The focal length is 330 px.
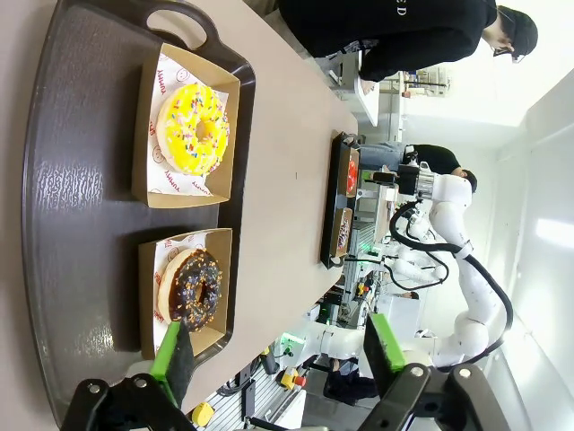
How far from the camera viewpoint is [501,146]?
3902 mm

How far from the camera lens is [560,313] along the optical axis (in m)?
2.08

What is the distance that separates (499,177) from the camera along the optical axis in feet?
13.76

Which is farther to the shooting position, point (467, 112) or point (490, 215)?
point (490, 215)

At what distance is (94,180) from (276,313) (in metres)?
0.49

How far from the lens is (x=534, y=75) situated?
9.646ft

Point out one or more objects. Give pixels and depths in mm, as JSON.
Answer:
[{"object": "chocolate donut", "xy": [190, 285], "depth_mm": 326}]

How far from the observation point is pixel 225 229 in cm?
38.2

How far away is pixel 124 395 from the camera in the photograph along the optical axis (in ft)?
0.27

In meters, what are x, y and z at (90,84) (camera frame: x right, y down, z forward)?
(-0.160, -0.110, 0.216)

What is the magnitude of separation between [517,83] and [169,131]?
15.979ft

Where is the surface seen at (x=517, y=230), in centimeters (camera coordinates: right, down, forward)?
(299.0, 13.8, 346.9)

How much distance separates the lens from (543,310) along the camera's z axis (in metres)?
2.43

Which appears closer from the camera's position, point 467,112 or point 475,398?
point 475,398

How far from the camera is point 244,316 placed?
0.53 metres

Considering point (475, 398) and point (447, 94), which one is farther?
point (447, 94)

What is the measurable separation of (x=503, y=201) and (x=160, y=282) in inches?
194.39

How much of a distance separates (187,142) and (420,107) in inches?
171.70
